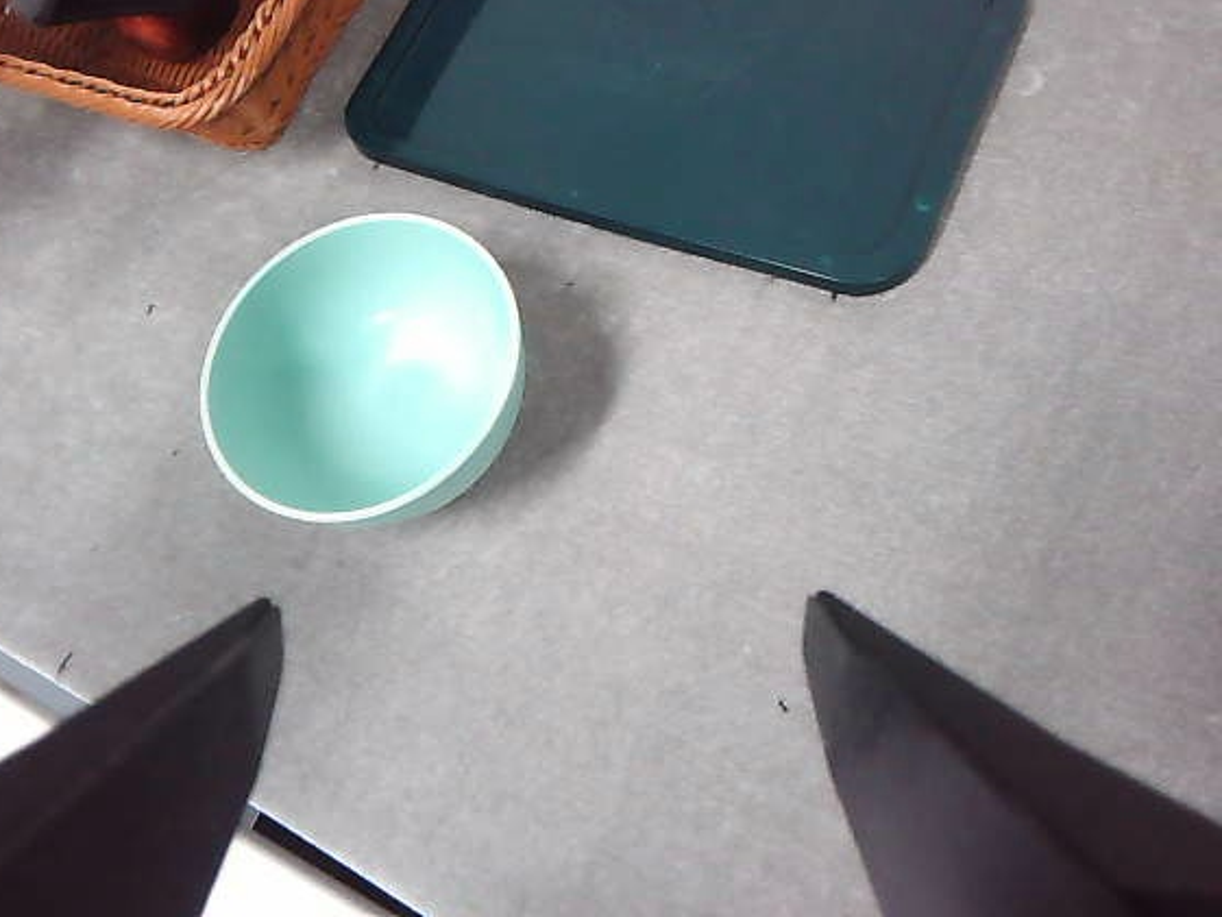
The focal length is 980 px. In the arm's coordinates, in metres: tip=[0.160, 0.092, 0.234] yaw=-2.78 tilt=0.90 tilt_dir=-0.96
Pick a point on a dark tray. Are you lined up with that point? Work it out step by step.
Dark tray: at (700, 79)
Going straight down, the gripper lands at: (746, 802)
Error right in the picture ≈ 0.008 m, ignoring height (the point only appears left of the landing spot because of the viewpoint)
Error up in the picture ≈ 0.285 m
Picture right, in the arm's axes = (cos(yaw), sin(yaw)) = (cos(-2.78), sin(-2.78)) = (-0.935, -0.354)
Picture up, in the arm's axes = (-sin(yaw), cos(yaw)) = (0.354, -0.935)
Move = error right * picture right + error up * picture up = 0.008 * (-0.935, -0.354) + 0.285 * (0.354, -0.935) = (0.093, -0.269) m
Target = tip + move = (0.160, 0.092) + (0.093, -0.269) = (0.253, -0.177) m
Distance to move = sqrt(0.093^2 + (-0.269)^2) = 0.285 m
Lined up (within 0.02 m)? 0.285 >= 0.02, so no
